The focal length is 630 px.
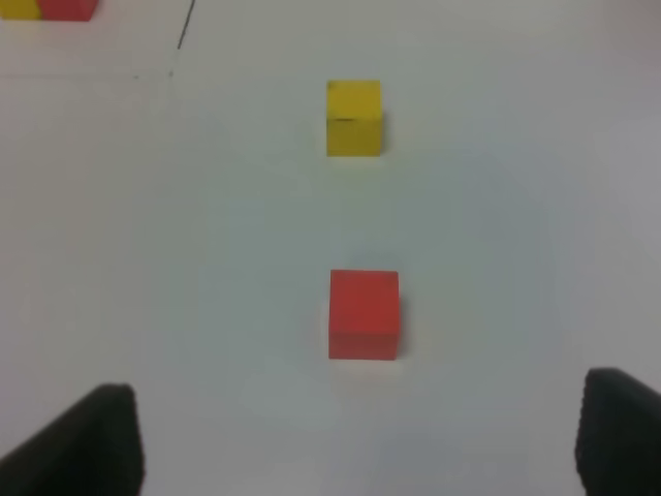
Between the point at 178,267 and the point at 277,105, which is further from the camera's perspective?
the point at 277,105

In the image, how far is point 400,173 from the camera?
47.0 cm

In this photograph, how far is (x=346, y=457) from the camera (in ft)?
1.137

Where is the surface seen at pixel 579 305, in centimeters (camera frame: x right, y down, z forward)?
(15.8, 3.6, 40.5)

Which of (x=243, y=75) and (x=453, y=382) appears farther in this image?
(x=243, y=75)

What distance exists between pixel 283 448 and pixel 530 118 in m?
0.324

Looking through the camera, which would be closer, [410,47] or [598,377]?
[598,377]

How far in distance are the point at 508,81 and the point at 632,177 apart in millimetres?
130

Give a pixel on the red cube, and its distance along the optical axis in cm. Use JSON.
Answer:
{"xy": [364, 315], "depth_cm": 35.6}

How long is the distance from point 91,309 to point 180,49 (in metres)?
0.261

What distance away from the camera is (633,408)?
0.099 meters

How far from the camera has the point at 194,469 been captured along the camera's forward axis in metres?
0.342

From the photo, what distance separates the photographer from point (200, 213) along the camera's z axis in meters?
0.445

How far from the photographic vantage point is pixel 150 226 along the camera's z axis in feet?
1.435

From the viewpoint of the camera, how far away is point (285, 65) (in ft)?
1.773

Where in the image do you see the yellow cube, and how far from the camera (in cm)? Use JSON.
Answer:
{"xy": [353, 118], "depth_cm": 44.8}

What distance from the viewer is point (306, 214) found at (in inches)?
17.56

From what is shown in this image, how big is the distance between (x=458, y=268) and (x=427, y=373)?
0.264 feet

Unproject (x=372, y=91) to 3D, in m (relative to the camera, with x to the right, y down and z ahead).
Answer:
(0.029, -0.116, 0.463)
